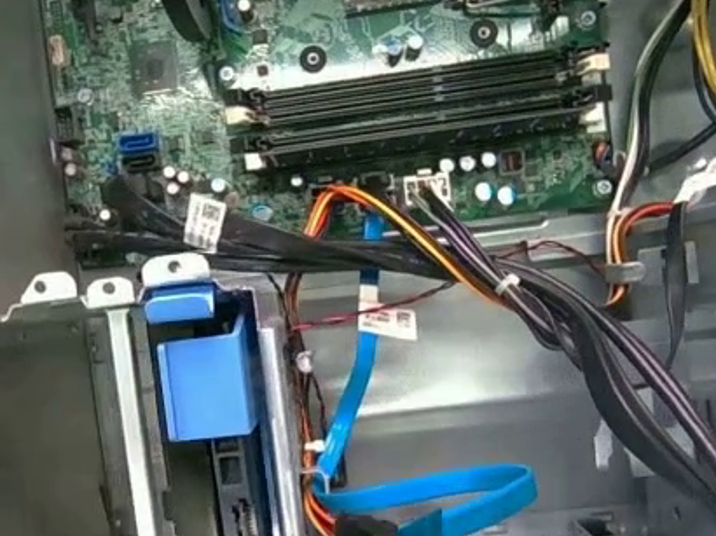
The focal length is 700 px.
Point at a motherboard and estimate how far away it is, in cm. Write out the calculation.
Pixel: (248, 63)
Endpoints: (51, 74), (603, 74)
Size in the image = 603 − 51 = 552 px
True size ≈ 24.2 cm
Depth = focal length × true size / size in the image = 700 × 24.2 / 552 = 30.7 cm
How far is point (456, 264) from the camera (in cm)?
25.4
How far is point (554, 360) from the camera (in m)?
0.326
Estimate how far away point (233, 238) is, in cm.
24.9
